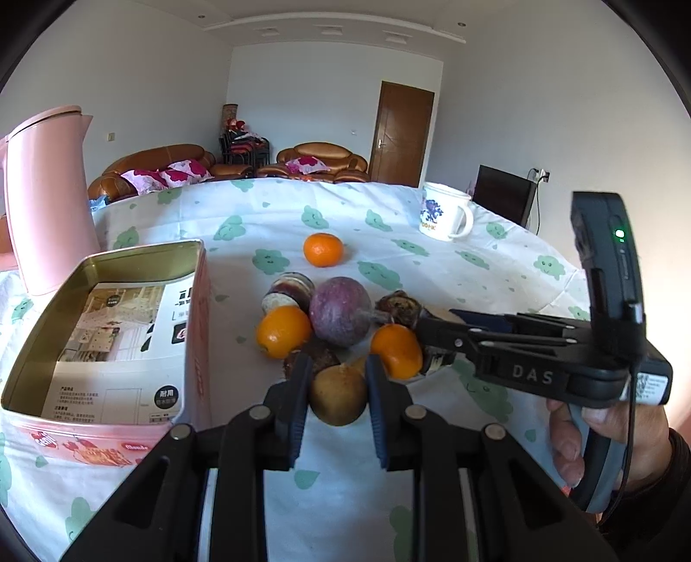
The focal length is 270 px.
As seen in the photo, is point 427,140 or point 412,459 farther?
point 427,140

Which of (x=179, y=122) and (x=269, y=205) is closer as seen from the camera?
(x=269, y=205)

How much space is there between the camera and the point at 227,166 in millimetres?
3041

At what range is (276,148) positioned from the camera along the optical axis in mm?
3848

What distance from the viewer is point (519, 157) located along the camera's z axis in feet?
5.223

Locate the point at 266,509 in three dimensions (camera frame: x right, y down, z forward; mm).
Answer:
(-36, 106, 96)

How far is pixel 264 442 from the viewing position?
0.069 meters

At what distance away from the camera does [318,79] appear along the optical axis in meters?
3.198

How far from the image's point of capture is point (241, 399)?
152 mm

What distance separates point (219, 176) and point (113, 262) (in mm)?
3267

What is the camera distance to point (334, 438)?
13.8 centimetres

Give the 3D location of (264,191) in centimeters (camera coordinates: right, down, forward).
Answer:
(-12.8, -18.3, 42.6)

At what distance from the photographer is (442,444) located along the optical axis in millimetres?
62

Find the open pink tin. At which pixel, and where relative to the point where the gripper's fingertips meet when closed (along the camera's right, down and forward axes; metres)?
(130, 329), offset (-0.181, -0.006, 0.046)

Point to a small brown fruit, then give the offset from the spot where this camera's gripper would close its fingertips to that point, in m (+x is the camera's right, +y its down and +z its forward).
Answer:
(338,400), offset (0.000, 0.005, -0.036)

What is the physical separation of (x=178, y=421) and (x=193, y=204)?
0.383 metres

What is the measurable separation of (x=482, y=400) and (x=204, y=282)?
0.250 metres

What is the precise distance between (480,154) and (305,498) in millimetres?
3099

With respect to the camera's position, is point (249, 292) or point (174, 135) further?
point (174, 135)
